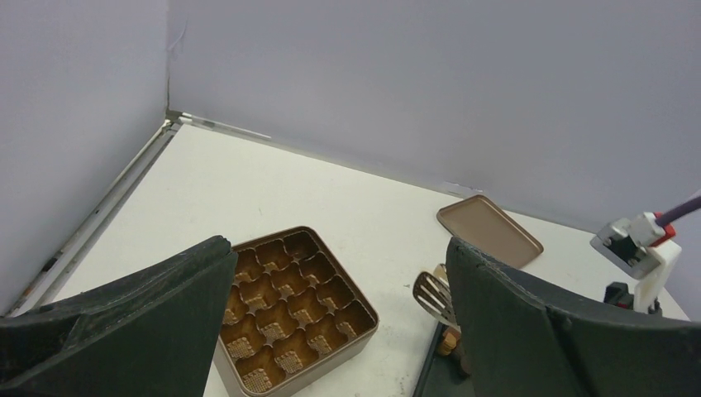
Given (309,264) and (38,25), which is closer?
(38,25)

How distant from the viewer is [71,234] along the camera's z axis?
50.1 centimetres

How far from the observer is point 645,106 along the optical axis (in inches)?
27.71

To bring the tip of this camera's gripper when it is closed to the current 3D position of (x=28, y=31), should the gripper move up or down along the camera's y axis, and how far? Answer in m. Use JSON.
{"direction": "up", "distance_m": 0.183}

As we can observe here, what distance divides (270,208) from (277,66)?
0.272 m

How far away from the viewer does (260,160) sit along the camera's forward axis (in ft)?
2.300

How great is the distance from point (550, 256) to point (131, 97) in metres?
0.856

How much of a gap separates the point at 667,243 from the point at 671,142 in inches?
27.38

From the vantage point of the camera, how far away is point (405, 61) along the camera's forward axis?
661mm

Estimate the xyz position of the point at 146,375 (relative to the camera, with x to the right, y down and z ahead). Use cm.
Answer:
(-5.0, 4.2, 8.7)

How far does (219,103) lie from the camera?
72.3 centimetres

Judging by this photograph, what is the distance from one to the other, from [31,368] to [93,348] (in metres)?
0.013

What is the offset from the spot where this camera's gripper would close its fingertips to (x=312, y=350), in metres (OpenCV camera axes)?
(-0.036, 0.153, 0.262)

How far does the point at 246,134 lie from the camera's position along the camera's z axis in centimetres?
74.7

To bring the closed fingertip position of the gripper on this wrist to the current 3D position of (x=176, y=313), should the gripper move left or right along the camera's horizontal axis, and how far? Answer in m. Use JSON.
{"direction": "left", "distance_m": 0.044}

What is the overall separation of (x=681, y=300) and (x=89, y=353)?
1.097 m

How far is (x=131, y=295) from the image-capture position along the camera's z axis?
8.4cm

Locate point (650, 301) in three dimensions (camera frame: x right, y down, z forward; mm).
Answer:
(221, 72, 258)

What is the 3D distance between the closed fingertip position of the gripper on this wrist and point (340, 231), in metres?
0.476

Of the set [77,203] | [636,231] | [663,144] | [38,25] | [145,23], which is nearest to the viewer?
[636,231]

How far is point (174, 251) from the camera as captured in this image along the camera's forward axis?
1.623 feet

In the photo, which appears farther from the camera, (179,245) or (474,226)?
(474,226)

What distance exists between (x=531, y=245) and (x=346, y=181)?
0.422 m

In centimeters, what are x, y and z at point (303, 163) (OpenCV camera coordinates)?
(-9.2, -8.1, 73.6)

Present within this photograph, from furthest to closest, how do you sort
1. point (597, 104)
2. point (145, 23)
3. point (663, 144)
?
point (663, 144) → point (597, 104) → point (145, 23)

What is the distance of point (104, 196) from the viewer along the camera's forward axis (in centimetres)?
56.2

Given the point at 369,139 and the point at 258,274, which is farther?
the point at 369,139
